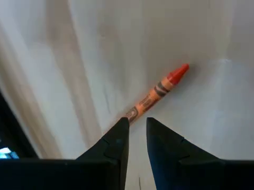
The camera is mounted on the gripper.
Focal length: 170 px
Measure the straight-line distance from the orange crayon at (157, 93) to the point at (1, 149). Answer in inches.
6.6in
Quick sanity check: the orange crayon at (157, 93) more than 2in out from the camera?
Yep
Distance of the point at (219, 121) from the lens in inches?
4.5in
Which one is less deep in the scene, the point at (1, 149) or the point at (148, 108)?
The point at (148, 108)
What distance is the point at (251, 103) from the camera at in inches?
4.1in
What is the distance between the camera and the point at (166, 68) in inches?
4.1in
